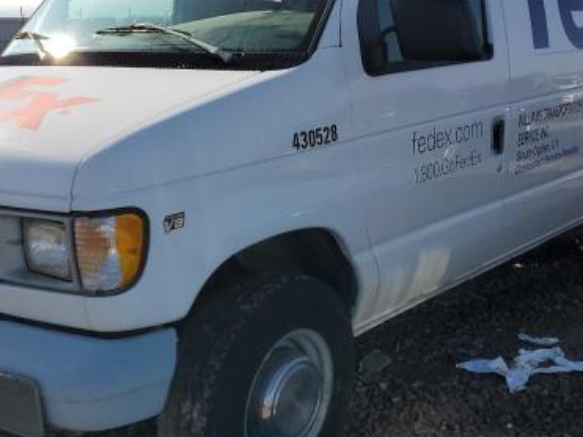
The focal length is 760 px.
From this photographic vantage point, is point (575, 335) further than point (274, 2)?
Yes

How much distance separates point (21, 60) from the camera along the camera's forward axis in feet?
10.5

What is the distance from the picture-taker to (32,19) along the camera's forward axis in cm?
363

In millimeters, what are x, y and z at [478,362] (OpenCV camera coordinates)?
(958, 738, 3909)

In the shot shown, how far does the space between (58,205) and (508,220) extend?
2429mm

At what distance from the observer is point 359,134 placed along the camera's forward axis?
2.78 m

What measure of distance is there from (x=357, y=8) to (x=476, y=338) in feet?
7.19

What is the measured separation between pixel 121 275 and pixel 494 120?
6.78 ft

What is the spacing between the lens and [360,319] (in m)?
3.02

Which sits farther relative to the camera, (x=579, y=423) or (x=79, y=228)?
(x=579, y=423)

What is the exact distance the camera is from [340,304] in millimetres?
2778

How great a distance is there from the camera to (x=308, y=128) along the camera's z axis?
2.58 m

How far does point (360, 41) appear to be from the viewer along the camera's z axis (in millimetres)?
2775

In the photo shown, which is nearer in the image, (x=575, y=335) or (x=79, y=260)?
(x=79, y=260)

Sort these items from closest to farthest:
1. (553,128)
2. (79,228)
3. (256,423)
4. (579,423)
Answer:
1. (79,228)
2. (256,423)
3. (579,423)
4. (553,128)

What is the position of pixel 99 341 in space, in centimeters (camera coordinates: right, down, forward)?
(-55, 35, 215)

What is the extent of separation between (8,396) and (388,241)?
154 centimetres

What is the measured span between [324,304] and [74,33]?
162 cm

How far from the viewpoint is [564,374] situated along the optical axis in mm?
3846

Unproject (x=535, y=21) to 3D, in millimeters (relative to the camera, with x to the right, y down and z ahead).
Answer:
(1201, -974, 3776)

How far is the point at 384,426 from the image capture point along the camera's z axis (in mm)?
3335

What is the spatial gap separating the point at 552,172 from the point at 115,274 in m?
2.79

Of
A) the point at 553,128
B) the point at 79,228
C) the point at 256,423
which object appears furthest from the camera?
the point at 553,128
